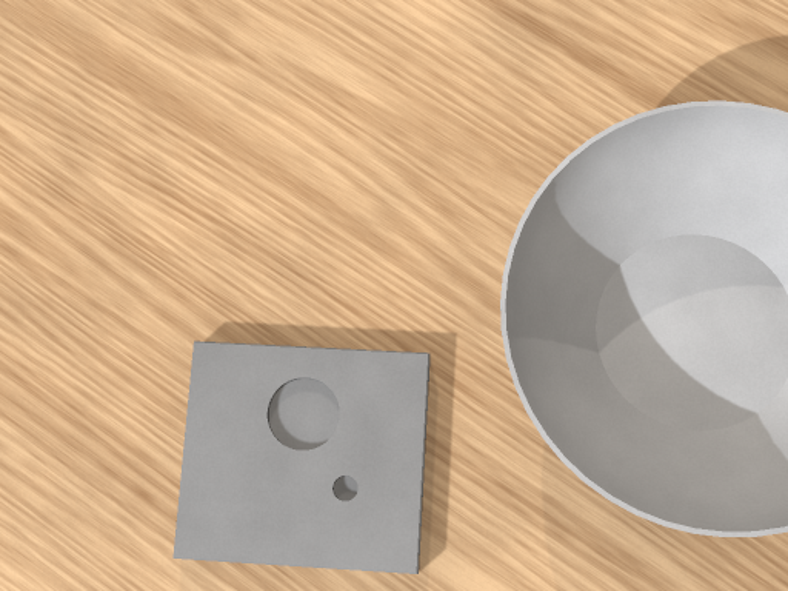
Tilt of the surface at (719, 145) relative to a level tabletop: 52°
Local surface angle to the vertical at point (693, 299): 90°
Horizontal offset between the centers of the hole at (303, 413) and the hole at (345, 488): 2.7 cm
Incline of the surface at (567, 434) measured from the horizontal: 55°
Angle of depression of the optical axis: 78°
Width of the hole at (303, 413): 2.4 cm
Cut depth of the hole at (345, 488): 0.4 cm
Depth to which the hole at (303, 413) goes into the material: 0.3 cm
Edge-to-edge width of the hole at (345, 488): 0.8 cm
